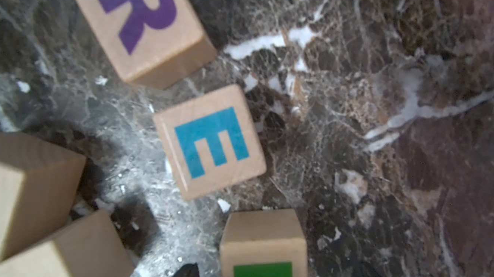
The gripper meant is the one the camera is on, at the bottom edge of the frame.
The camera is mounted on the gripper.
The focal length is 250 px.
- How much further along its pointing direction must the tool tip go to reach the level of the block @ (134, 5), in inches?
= 0.8
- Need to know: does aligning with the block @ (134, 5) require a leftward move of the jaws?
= Yes.
